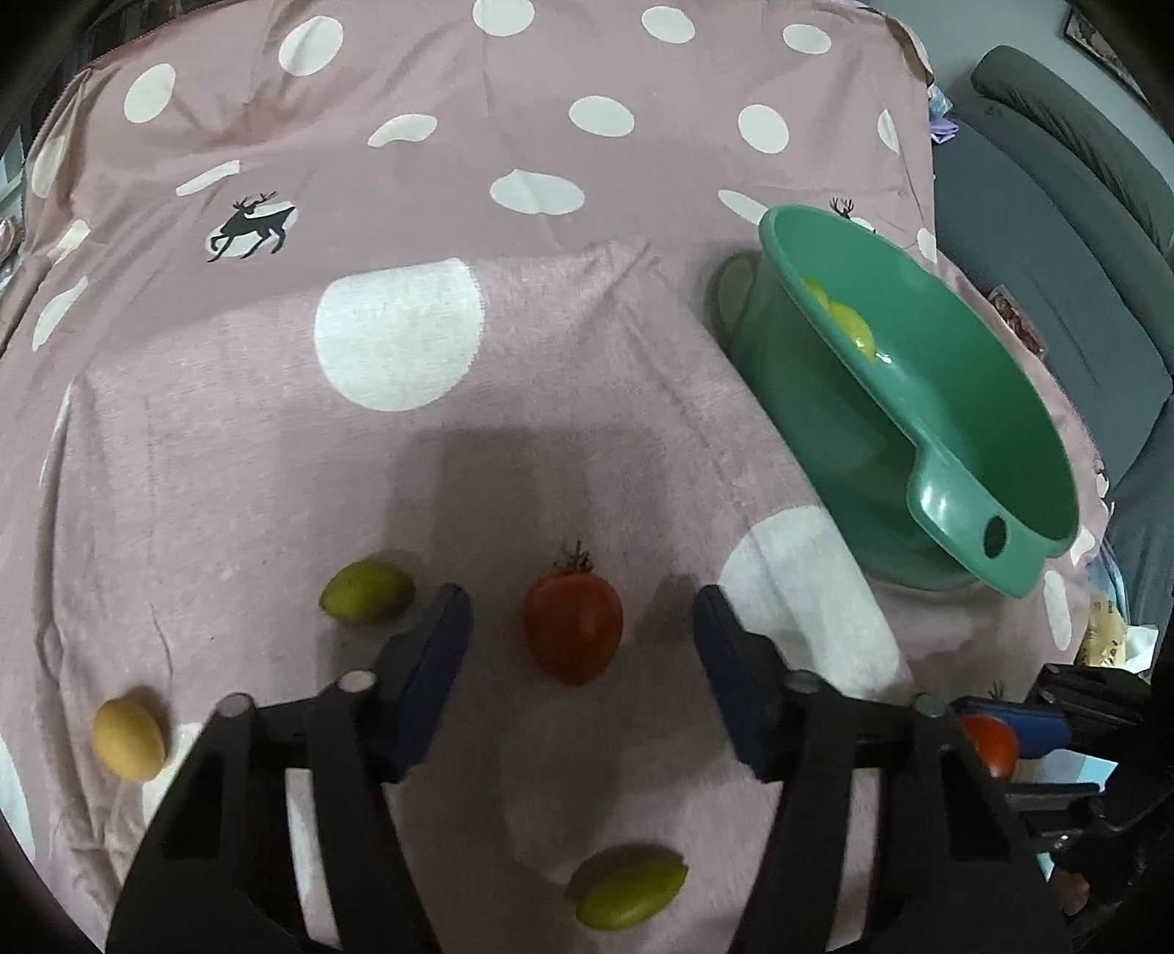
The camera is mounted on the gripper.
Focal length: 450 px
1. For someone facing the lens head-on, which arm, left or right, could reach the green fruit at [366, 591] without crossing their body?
right
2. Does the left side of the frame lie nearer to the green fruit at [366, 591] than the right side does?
yes
